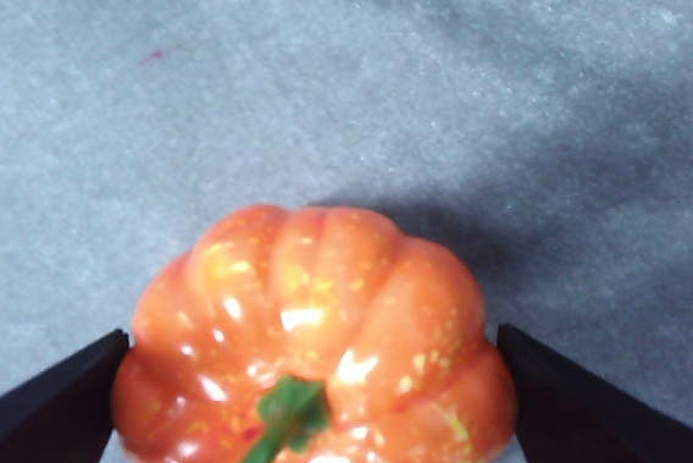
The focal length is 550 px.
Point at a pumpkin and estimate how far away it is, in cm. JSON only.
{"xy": [309, 363], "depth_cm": 9.5}
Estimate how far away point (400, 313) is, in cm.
9.5
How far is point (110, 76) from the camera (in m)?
0.16
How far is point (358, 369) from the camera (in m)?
0.09
